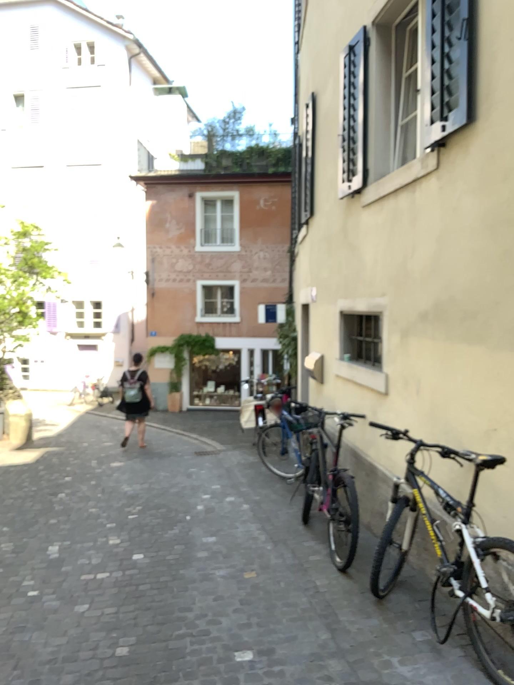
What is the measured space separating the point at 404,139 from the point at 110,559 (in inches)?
154

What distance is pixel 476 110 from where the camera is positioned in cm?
314

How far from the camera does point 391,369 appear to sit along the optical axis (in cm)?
437

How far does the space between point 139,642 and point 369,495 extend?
7.46 ft

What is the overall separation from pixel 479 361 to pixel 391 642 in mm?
1533

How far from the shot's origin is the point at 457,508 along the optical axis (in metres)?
2.93

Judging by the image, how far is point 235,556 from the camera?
4277mm

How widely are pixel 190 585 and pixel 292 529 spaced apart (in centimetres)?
129

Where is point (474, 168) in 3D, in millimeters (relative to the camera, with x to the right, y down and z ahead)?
(1178, -939, 3162)

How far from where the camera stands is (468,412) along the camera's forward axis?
3.22m

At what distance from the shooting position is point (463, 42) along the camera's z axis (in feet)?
10.9

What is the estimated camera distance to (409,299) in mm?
4008

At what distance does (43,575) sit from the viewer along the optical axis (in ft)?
13.3

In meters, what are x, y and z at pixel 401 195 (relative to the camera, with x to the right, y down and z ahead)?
(1.02, -1.04, 4.13)

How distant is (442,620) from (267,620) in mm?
949

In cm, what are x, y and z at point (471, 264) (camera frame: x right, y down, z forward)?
(117, -42, 318)

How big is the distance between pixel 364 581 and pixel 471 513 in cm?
104

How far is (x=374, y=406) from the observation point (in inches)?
185
